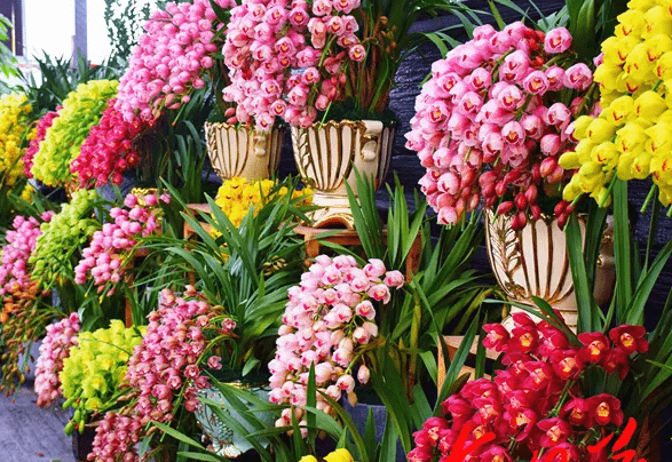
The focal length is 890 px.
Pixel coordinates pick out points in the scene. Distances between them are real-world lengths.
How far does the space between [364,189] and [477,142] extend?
0.65 meters

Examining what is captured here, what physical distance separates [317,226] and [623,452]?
1108 mm

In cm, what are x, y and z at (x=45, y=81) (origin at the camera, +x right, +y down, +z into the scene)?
(-145, -74, 443)

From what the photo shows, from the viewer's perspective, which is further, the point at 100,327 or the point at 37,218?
the point at 37,218

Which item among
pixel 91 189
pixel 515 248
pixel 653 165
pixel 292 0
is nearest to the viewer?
pixel 653 165

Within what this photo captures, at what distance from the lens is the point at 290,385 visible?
1819 mm

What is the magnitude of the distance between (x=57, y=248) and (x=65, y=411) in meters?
0.79

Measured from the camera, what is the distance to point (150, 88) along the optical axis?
2.63 meters

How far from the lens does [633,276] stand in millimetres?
1395

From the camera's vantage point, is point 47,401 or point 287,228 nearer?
point 287,228

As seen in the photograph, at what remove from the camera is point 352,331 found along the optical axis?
72.6 inches

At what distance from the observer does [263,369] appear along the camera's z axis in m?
2.35

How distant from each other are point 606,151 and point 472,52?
1.19 feet

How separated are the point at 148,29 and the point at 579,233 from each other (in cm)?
175

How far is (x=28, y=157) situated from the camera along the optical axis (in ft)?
13.0

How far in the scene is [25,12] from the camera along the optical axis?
933 centimetres

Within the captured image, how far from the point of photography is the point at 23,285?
3.52m

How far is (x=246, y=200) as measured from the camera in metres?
2.51

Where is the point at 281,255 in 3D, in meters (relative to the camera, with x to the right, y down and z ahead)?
(-0.14, 0.06, 2.32)

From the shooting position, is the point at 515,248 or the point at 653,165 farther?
the point at 515,248

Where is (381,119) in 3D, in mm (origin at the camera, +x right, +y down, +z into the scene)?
(107, -262, 2091)

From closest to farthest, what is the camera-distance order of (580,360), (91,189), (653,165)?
(653,165), (580,360), (91,189)

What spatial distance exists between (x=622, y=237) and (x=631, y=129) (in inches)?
12.0
